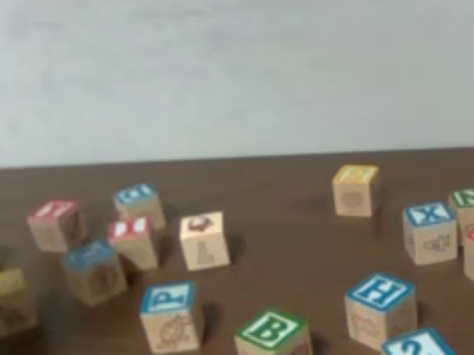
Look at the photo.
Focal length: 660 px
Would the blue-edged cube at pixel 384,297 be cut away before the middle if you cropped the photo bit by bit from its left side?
no

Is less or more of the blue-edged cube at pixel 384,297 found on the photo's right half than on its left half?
more

